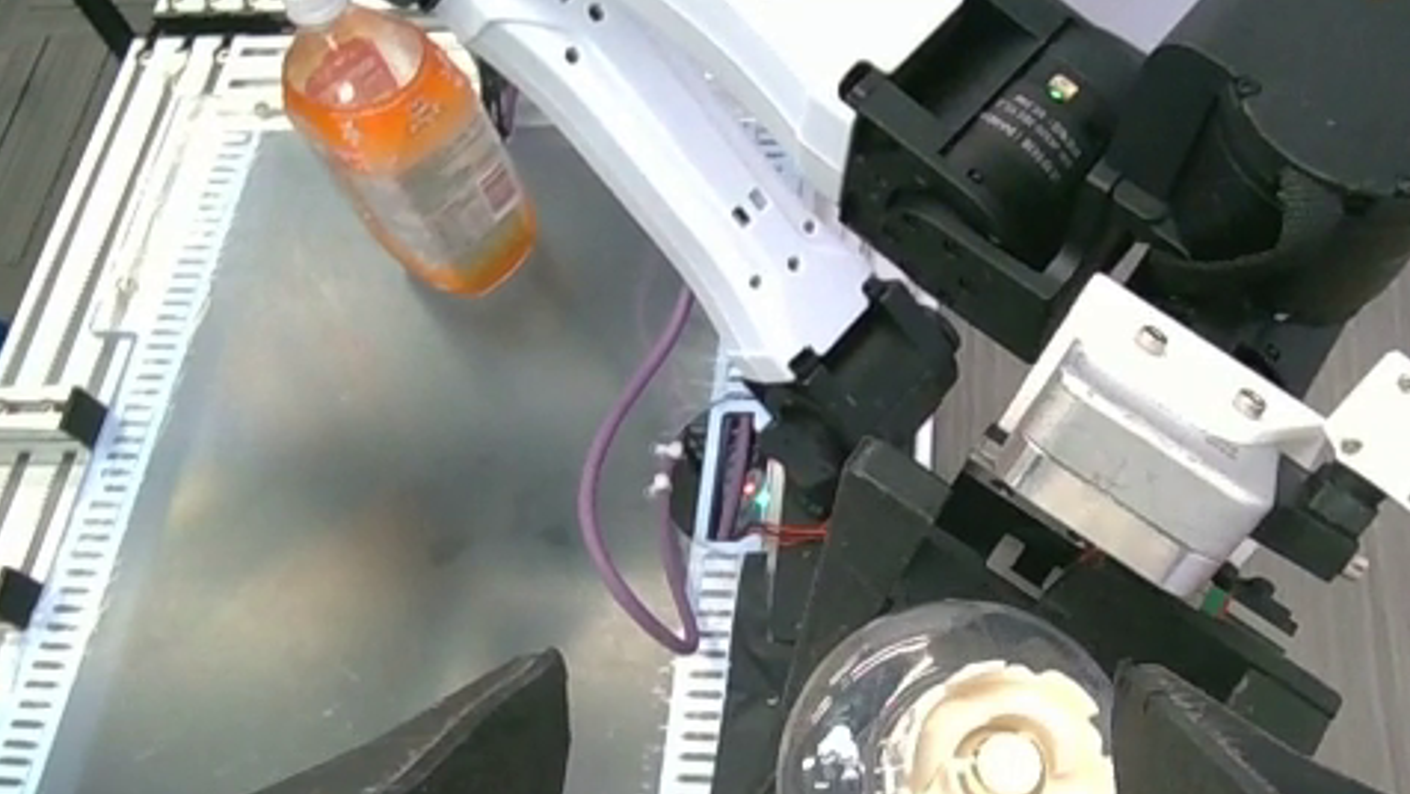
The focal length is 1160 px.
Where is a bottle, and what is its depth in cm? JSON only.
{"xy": [380, 99], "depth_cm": 58.0}
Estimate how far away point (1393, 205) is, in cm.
22.2
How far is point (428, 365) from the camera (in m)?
0.698
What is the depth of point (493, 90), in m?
0.762
